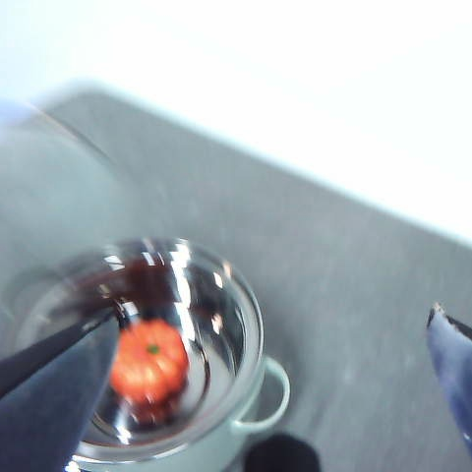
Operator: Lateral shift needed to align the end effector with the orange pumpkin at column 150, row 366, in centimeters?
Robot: 12.0 centimeters left
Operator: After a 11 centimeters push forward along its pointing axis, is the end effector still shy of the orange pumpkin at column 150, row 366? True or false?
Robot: true
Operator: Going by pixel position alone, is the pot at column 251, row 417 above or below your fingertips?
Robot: below
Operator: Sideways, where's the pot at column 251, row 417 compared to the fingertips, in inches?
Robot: 0.8 inches left
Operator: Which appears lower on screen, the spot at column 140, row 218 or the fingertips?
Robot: the fingertips
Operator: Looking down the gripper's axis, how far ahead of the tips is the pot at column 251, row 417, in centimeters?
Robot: approx. 20.5 centimeters
